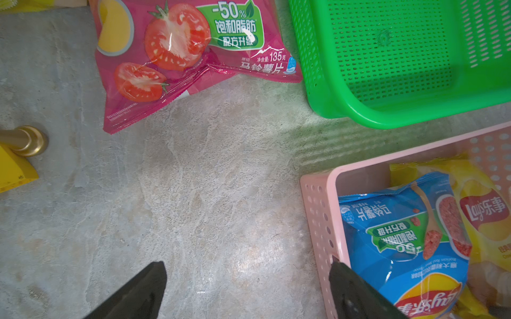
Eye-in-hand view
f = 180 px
From the camera's view, the hand is located, with respect to the green basket at <403, 62>, on the left.
Relative to the green basket at <403, 62>, the magenta bag at <173, 47> is on the left in the image.
